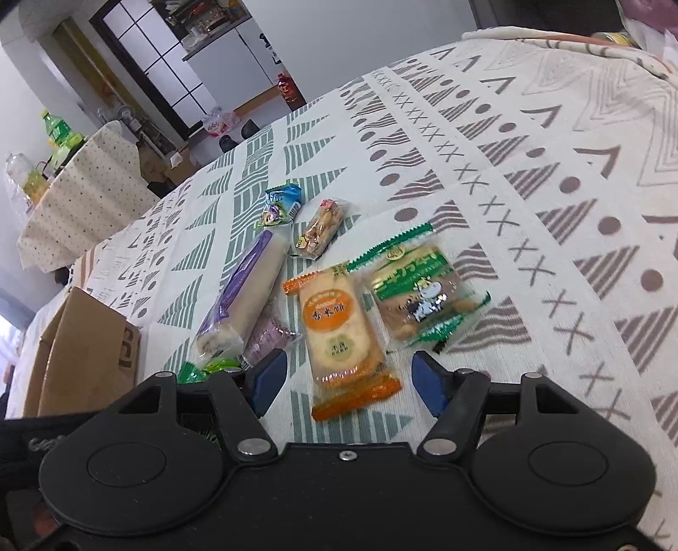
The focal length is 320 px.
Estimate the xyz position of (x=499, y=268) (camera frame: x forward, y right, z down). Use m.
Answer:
(0.174, 0.091, -0.006)

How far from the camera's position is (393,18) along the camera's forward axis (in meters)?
1.04

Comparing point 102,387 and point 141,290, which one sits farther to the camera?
point 141,290

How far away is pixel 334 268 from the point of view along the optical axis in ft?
0.69

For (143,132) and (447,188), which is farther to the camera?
(143,132)

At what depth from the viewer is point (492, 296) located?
0.17m

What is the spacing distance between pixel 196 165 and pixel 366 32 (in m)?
1.42

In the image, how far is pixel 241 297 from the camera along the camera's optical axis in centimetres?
19.7

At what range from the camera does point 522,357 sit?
136 millimetres

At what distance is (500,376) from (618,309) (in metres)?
0.07

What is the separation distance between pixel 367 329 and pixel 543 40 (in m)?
0.45

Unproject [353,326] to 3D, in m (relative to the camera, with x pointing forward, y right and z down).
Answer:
(0.170, 0.003, 0.026)

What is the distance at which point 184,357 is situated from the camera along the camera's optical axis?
0.25 meters

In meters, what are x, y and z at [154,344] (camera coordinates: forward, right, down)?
(0.288, -0.207, 0.071)

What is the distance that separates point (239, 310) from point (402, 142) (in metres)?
0.22

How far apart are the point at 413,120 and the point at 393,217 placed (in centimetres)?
14.8

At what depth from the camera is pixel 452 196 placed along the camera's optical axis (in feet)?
0.74

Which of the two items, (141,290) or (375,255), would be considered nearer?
(375,255)

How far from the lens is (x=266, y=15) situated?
1.00m

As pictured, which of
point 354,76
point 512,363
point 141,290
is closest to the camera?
point 512,363

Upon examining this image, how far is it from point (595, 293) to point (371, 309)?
0.14 meters

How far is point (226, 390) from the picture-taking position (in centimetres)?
7.9

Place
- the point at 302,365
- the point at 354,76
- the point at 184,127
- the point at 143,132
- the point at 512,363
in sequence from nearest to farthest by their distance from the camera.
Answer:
1. the point at 512,363
2. the point at 302,365
3. the point at 354,76
4. the point at 143,132
5. the point at 184,127
